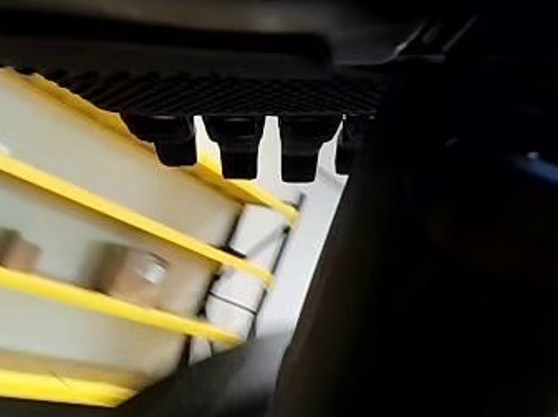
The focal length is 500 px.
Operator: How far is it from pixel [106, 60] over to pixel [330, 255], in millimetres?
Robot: Roughly 44 mm
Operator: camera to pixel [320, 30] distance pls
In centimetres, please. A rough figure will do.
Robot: Roughly 6 cm
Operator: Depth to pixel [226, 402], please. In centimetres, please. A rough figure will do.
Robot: Roughly 16 cm
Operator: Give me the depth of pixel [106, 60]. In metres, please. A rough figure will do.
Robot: Roughly 0.07 m
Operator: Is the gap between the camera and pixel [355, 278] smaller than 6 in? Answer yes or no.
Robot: Yes
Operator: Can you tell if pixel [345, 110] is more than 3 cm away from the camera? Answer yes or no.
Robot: Yes
